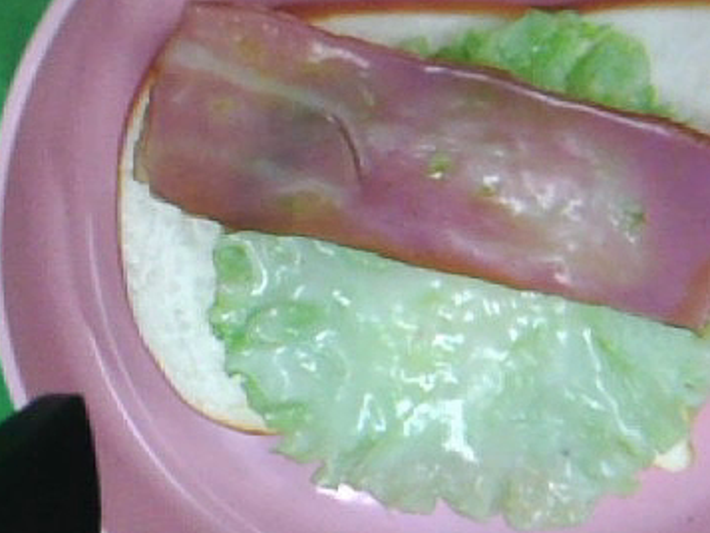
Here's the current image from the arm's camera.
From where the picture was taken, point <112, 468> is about 236 millimeters away.
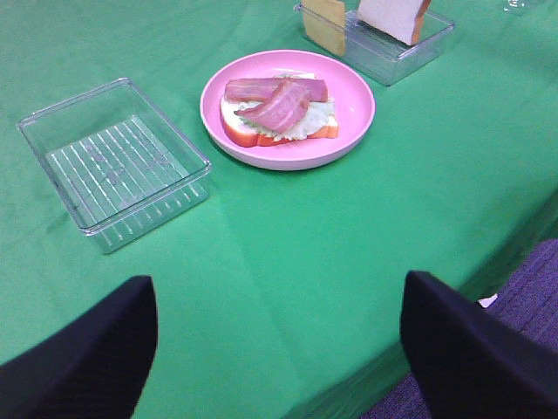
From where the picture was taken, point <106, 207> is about 454 millimeters away.
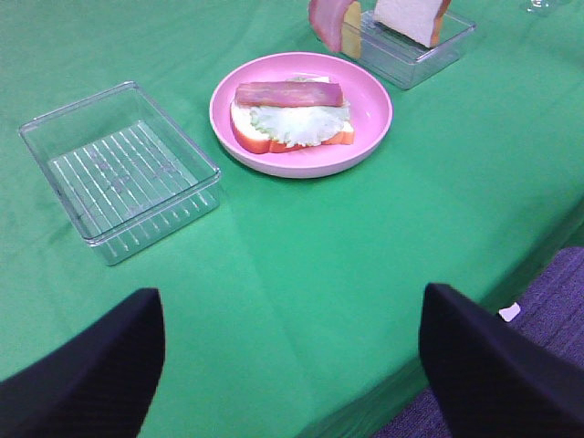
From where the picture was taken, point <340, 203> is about 467 millimeters away.
